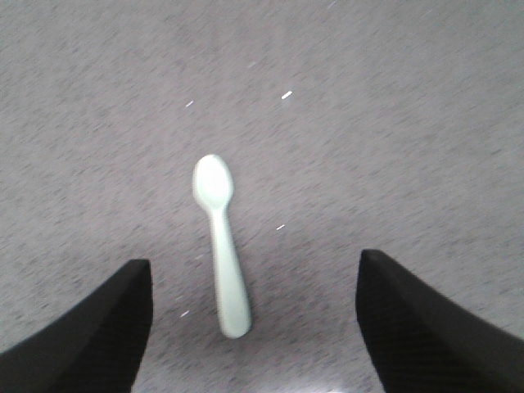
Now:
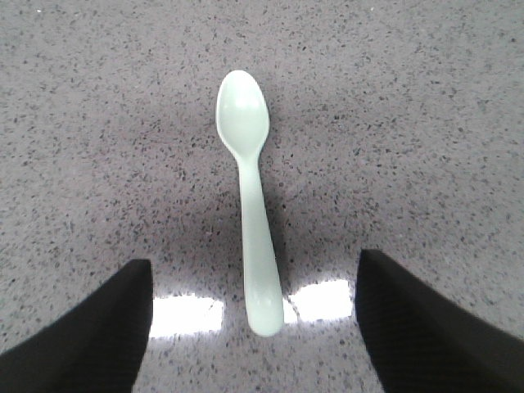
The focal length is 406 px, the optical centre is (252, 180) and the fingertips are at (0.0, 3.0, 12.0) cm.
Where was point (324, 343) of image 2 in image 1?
[282, 341]
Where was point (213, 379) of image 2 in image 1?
[198, 374]
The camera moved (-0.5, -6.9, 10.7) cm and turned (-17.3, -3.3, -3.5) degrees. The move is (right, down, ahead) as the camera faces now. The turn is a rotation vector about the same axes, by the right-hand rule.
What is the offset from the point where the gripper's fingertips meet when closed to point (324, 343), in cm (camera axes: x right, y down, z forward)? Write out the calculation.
Same point in image 1: (282, 341)
Lens distortion: small
With the camera's turn undone = (282, 341) rotated by (17.3, 3.3, 3.5) degrees = (297, 213)
Disparity in y = 213 - 343 = -130 px
Pixels from centre = 213 - 180 = 33 px
Depth = (focal length * move down - pixels from centre * move ahead) / disparity = (406 * (-6.9) - 33 * 10.7) / (-130) = (-2801.4 - 353.1) / (-130) = -3154.5 / (-130) = 24.3 cm
Right of the camera = (x - centre x) * depth / focal length = (324 - 252) * 24.3 / 406 = 4.3 cm
Down from the camera = (y - centre y) * depth / focal length = (343 - 180) * 24.3 / 406 = 9.8 cm
From the fingertips = (right, down, depth) - fingertips = (4.3, 9.8, 24.3) - (0.0, 3.0, 12.0) = (4.3, 6.8, 12.3) cm
Between the fingers? no
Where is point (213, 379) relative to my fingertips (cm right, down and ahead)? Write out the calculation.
Same point in image 1: (198, 374)
Lens distortion: small
With the camera's turn undone = (198, 374) rotated by (17.3, 3.3, 3.5) degrees = (218, 236)
Disparity in y = 236 - 379 = -143 px
Pixels from centre = 236 - 180 = 56 px
Depth = (focal length * move down - pixels from centre * move ahead) / disparity = (406 * (-6.9) - 56 * 10.7) / (-143) = (-2801.4 - 599.2) / (-143) = -3400.6 / (-143) = 23.8 cm
Right of the camera = (x - centre x) * depth / focal length = (213 - 252) * 23.8 / 406 = -2.3 cm
Down from the camera = (y - centre y) * depth / focal length = (379 - 180) * 23.8 / 406 = 11.7 cm
From the fingertips = (right, down, depth) - fingertips = (-2.3, 11.7, 23.8) - (0.0, 3.0, 12.0) = (-2.3, 8.7, 11.8) cm
Between the fingers? no
